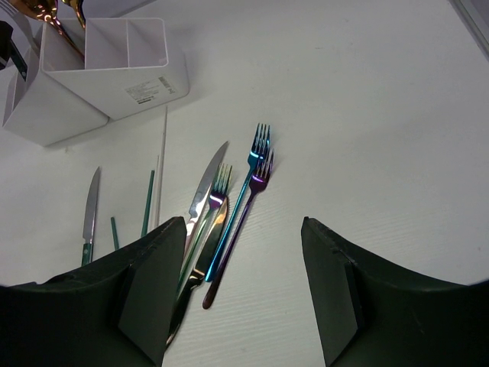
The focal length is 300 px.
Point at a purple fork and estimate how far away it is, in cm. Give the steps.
Pixel: (260, 177)
Opposite edges: (210, 306), (271, 150)
Size in pixels = √((271 - 210)² + (306 - 150)²) = 168 px
Real size ≈ 20.9 cm
Distance = focal length · real size / size in pixels = 300 · 20.9 / 168 = 37.3 cm
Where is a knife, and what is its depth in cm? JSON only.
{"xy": [90, 210], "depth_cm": 45.2}
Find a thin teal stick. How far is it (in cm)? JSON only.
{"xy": [151, 177], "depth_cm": 44.0}
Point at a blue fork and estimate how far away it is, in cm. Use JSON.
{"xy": [260, 147], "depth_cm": 40.1}
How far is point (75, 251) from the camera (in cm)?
43.8
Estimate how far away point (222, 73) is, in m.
0.465
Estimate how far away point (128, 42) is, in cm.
41.3
